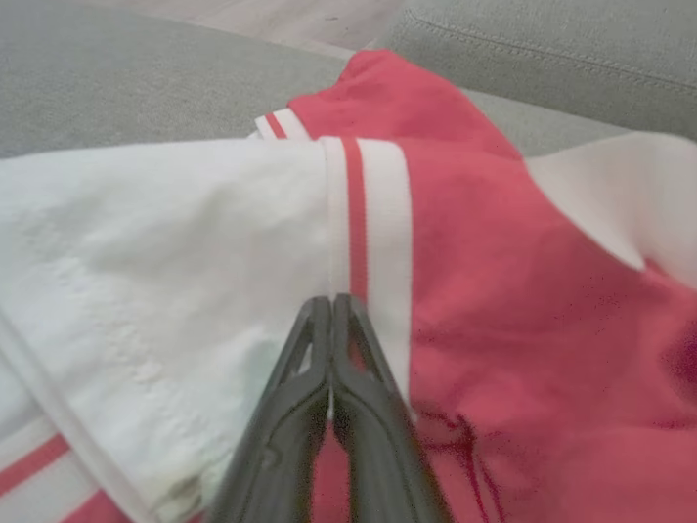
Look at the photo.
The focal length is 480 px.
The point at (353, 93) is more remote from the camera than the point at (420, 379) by 84mm.
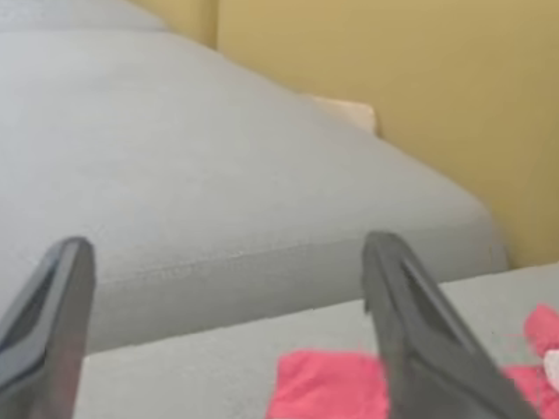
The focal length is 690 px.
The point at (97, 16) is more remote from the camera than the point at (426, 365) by 1582mm.
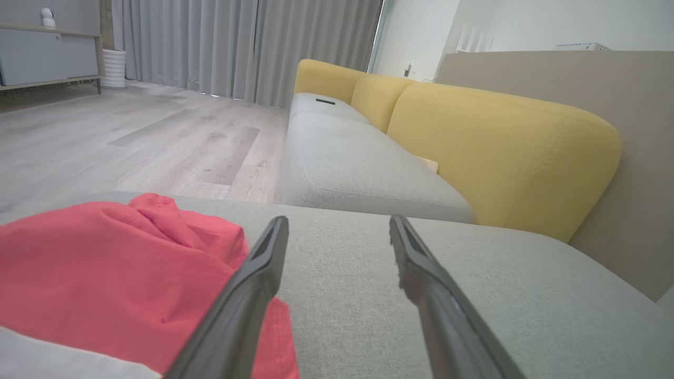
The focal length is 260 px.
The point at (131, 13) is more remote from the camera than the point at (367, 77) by 371mm.
